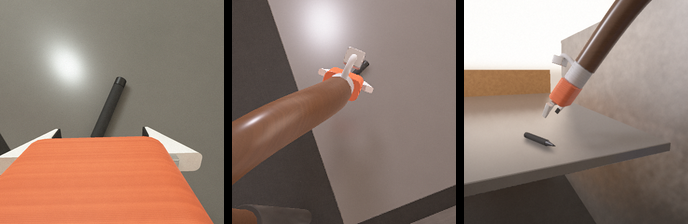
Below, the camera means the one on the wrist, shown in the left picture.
axial distance tip to the marker (millimeters): 86
lateral gap from the fingertips to the marker (millimeters; count right as positive): 6
